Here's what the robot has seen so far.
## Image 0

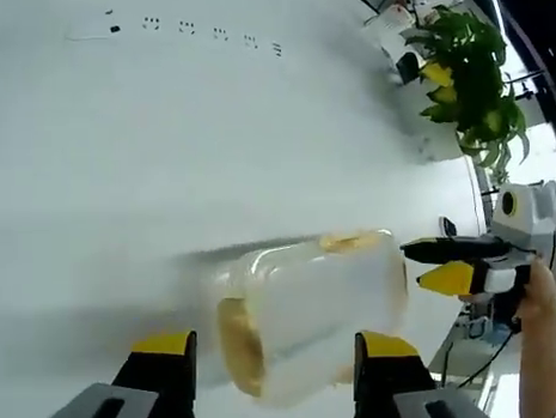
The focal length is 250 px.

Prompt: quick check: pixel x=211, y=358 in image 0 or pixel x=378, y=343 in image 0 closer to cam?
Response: Pixel x=378, y=343 in image 0

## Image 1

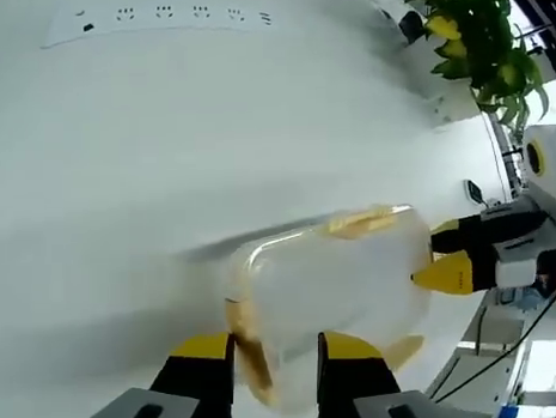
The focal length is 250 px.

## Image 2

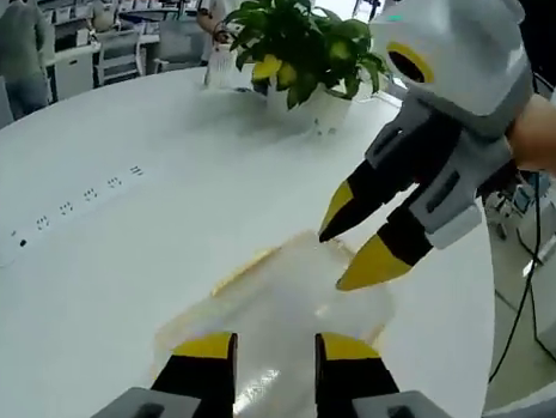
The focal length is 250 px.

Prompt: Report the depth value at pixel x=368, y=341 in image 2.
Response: Approximately 225 mm

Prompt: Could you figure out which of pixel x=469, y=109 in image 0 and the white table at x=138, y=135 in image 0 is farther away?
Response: Pixel x=469, y=109 in image 0

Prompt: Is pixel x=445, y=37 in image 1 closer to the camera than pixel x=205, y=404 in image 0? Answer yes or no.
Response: No

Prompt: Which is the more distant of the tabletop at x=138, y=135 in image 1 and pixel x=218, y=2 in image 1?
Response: Pixel x=218, y=2 in image 1

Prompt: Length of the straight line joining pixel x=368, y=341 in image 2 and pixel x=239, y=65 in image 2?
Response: Approximately 637 mm

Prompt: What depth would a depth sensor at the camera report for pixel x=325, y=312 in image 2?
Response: Approximately 245 mm

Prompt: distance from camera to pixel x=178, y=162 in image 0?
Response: Approximately 192 mm

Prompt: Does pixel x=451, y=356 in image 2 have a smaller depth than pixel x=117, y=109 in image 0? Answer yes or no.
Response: No

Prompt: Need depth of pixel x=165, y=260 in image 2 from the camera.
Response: Approximately 248 mm

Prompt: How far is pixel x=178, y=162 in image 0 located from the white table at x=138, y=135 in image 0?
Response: Approximately 41 mm

